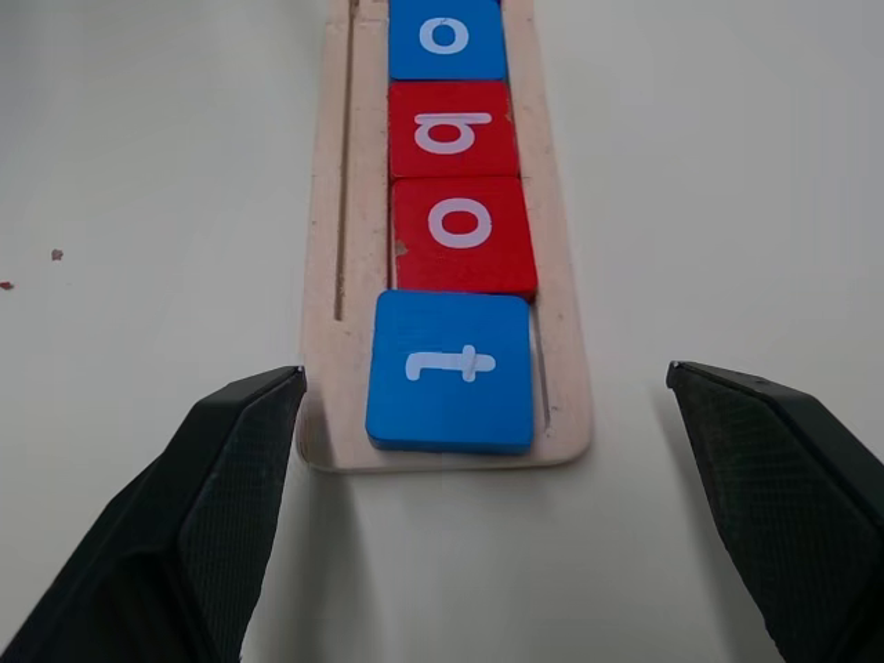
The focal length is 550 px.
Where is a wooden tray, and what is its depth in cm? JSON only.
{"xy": [348, 249], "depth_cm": 14.0}
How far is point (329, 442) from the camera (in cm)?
12.0
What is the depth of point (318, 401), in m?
0.12
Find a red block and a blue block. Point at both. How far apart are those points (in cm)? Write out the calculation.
Red block: at (452, 130), depth ≈ 14.4 cm
Blue block: at (449, 386), depth ≈ 10.8 cm
Gap across the image ≈ 6.4 cm
Depth gap = 14.4 − 10.8 = 3.6 cm
Total distance = √(gap across the image² + depth gap²) = √(6.4² + 3.6²) = 7.3 cm
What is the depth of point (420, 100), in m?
0.15
